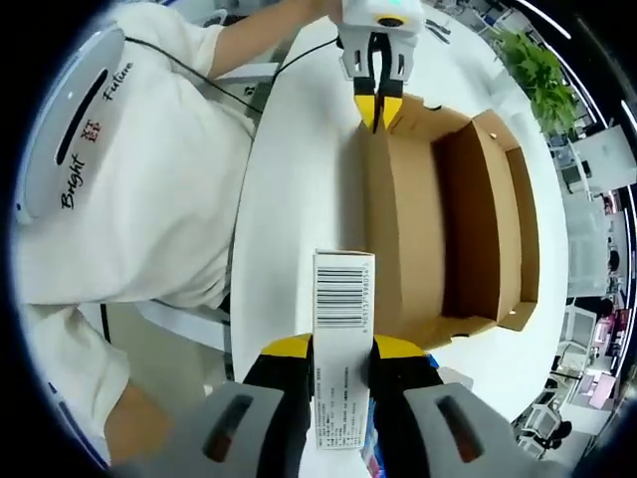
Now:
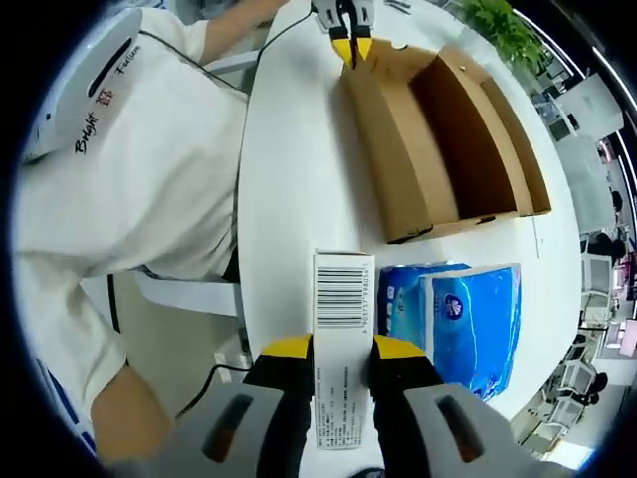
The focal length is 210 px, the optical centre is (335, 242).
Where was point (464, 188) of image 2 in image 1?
[457, 273]
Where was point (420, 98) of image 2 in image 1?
[439, 160]
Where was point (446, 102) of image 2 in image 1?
[465, 176]
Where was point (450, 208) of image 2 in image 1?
[437, 293]
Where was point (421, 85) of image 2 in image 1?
[443, 146]
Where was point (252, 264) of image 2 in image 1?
[243, 329]
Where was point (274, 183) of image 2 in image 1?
[269, 255]
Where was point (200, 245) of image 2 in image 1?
[194, 286]
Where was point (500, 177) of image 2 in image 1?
[494, 279]
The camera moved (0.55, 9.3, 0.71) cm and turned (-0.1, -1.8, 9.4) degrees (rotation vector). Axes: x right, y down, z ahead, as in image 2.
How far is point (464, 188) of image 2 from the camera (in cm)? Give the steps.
Match in image 1: (457, 273)
Lens distortion: too large to triangulate
Depth by eye ≈ 25.8 cm
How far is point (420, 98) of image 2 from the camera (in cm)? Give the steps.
Match in image 1: (439, 160)
Lens distortion: too large to triangulate
Depth by eye ≈ 28.2 cm
